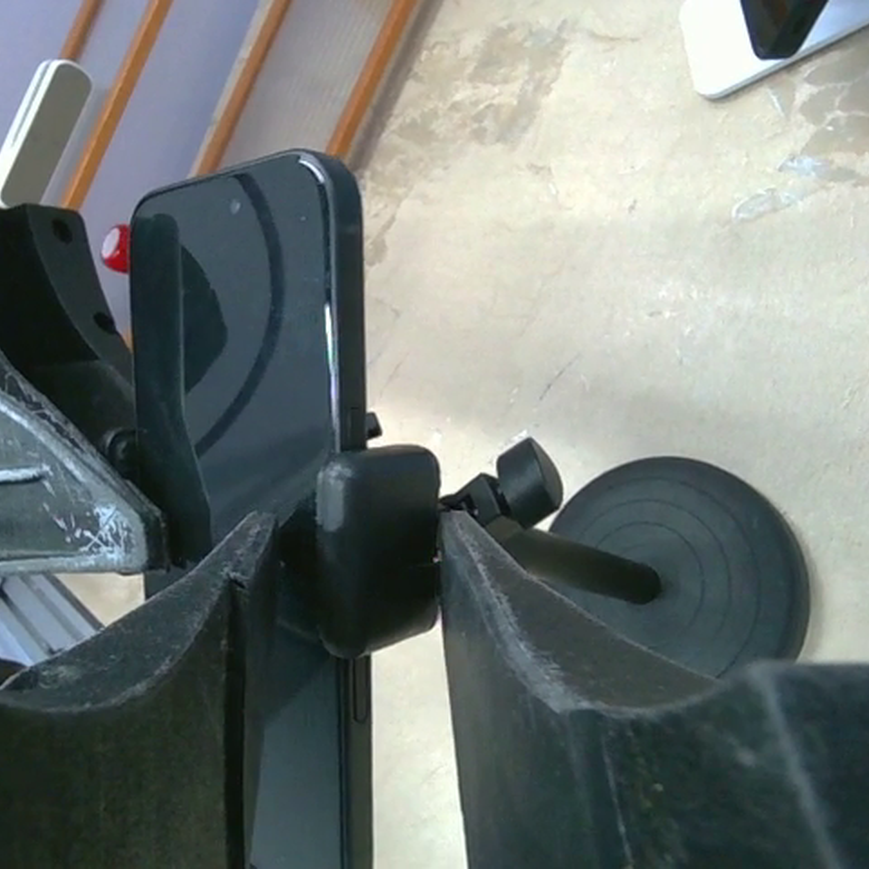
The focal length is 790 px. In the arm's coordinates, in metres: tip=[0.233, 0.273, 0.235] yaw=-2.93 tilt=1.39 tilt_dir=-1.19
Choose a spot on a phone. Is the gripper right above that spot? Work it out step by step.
Phone: pixel (247, 234)
Spot straight below the gripper: (357, 527)
Offset right in the image ≈ 0.001 m
Offset up in the image ≈ 0.050 m
Image right, in the arm's axes = (cos(yaw), sin(yaw)) = (cos(-2.93), sin(-2.93)) = (-0.978, -0.210)
Image up, in the arm's axes = (-sin(yaw), cos(yaw)) = (0.210, -0.978)
Move = offset right · image right + offset up · image up = 0.001 · (-0.978, -0.210) + 0.050 · (0.210, -0.978) = (0.010, -0.049) m
New position = tip + move = (0.233, 0.273) + (0.010, -0.049) = (0.243, 0.224) m
Distance to move = √(0.010² + (-0.049)²) = 0.050 m
Lined up (within 0.02 m)? 0.050 ≥ 0.02, so no
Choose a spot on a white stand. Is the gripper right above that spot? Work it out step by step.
White stand: pixel (726, 64)
Spot straight below the gripper: (357, 527)
Offset right in the image ≈ 0.043 m
Offset up in the image ≈ 0.270 m
Image right, in the arm's axes = (cos(yaw), sin(yaw)) = (cos(-2.93), sin(-2.93)) = (-0.978, -0.210)
Image up, in the arm's axes = (-sin(yaw), cos(yaw)) = (0.210, -0.978)
Move = offset right · image right + offset up · image up = 0.043 · (-0.978, -0.210) + 0.270 · (0.210, -0.978) = (0.015, -0.273) m
New position = tip + move = (0.233, 0.273) + (0.015, -0.273) = (0.248, 0.000) m
Distance to move = √(0.015² + (-0.273)²) = 0.273 m
Lined up (within 0.02 m)? 0.273 ≥ 0.02, so no
